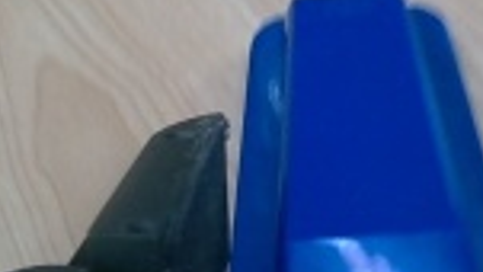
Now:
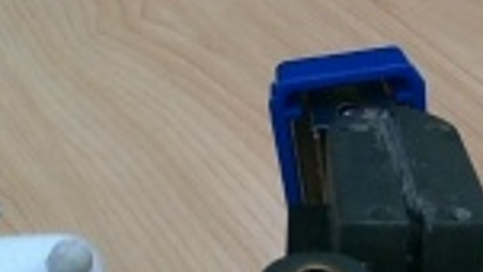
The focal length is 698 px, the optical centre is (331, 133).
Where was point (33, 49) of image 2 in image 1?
out of view
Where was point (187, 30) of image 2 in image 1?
out of view
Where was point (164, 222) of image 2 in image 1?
out of view
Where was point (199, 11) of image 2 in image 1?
out of view
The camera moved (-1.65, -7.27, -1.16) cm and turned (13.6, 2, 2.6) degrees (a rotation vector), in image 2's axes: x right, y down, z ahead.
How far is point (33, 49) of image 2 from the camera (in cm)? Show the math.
Match in image 1: out of view, so can't triangulate
Depth by eye ≈ 36.9 cm
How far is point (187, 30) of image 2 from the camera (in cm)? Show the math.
Match in image 1: out of view, so can't triangulate
Depth by eye ≈ 37.2 cm
